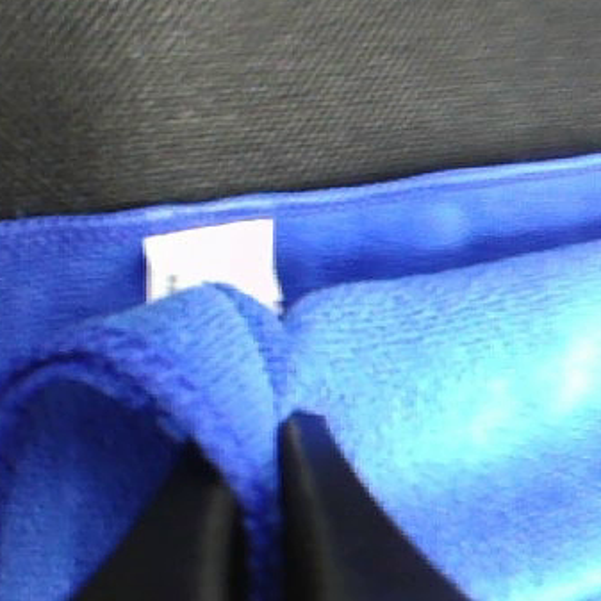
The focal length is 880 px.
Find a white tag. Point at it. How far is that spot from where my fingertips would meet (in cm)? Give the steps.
Where the fingertips would meet: at (254, 479), depth ≈ 12.1 cm
White tag: at (207, 263), depth ≈ 16.2 cm
Ahead = object depth - fingertip depth = 16.2 - 12.1 = 4.1 cm
Right of the fingertips ≈ -0.9 cm
Down from the fingertips ≈ -2.9 cm
Straight-line distance = sqrt(ahead^2 + right^2 + down^2) = sqrt(4.1^2 + (-0.9)^2 + (-2.9)^2) = 5.1 cm
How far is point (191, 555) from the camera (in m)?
0.082
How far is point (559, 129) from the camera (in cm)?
20.2
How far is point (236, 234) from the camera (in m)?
0.165
